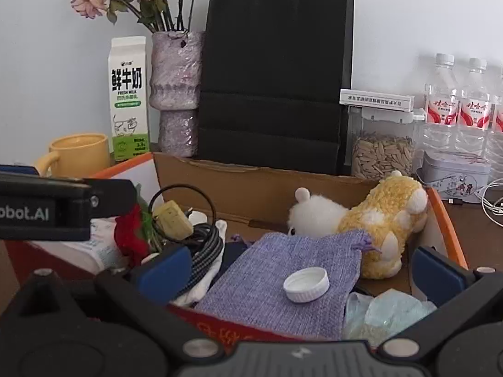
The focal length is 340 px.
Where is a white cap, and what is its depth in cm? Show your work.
Location: (306, 285)
Edges: (284, 293), (329, 278)
Span in pixels = sqrt((329 - 284)^2 + (293 - 278)^2) = 47 px
Actual span: about 3.0 cm
Depth = focal length * actual span / span in pixels = 340 * 3.0 / 47 = 21.7 cm
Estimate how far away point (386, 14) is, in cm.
56.2
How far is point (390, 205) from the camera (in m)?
0.28
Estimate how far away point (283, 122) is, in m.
0.55
